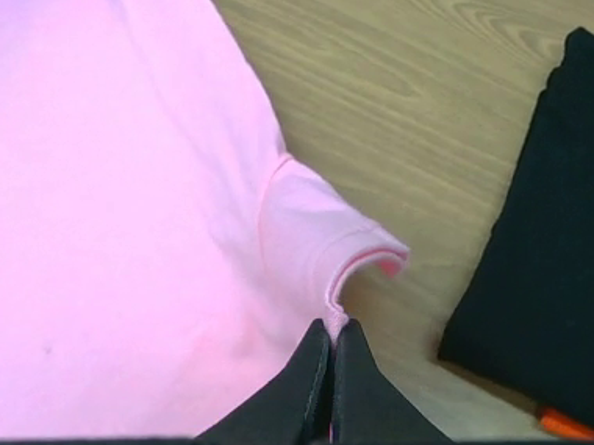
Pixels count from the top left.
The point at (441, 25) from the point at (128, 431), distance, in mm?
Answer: The distance is about 310 millimetres.
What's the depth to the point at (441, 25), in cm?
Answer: Somewhere near 40.6 centimetres.
